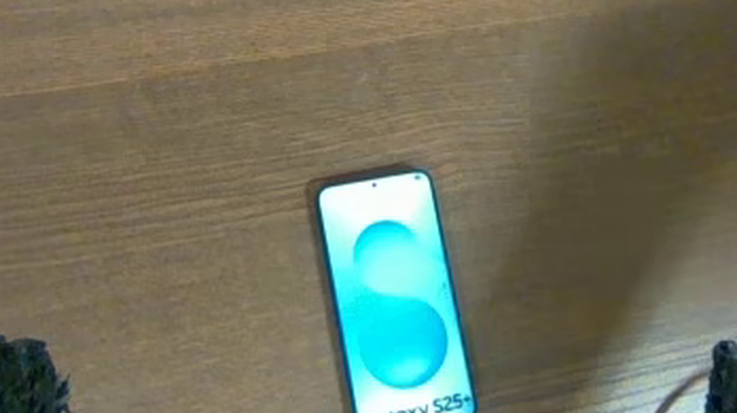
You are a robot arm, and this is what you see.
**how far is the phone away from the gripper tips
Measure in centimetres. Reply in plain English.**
Measured at the fingertips, my distance to the phone is 33.9cm.

